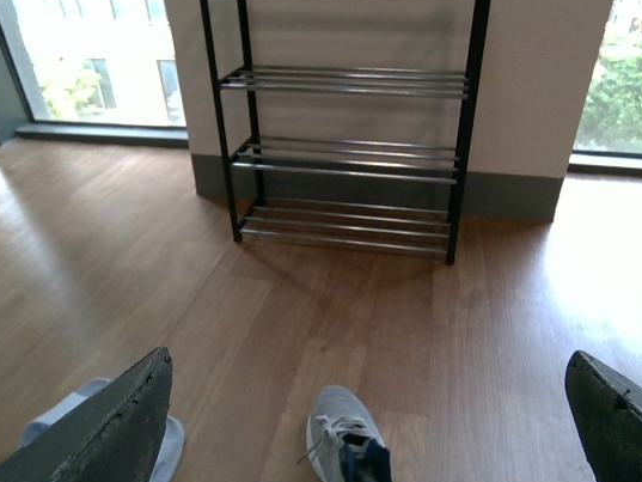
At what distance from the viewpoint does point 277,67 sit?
1106 millimetres

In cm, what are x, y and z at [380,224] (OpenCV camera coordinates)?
(14.7, -4.0, 116.7)

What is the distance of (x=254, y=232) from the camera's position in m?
1.10

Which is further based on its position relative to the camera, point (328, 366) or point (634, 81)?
point (634, 81)

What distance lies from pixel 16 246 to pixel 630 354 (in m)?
1.26

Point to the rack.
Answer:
[348, 121]

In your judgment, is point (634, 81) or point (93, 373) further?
point (634, 81)

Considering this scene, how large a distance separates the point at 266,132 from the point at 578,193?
2.901 ft

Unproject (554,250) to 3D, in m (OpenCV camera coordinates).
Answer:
(0.530, 0.022, 1.067)

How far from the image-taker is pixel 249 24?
107.8cm

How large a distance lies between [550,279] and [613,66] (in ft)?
2.55

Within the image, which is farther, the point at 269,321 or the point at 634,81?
the point at 634,81

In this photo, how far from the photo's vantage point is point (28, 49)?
174.3 centimetres

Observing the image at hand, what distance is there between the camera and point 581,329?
2.711ft

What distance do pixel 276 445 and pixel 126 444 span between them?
62.9cm

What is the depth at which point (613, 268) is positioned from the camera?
1004 mm

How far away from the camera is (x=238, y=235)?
3.574 ft

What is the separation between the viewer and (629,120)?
1404 millimetres
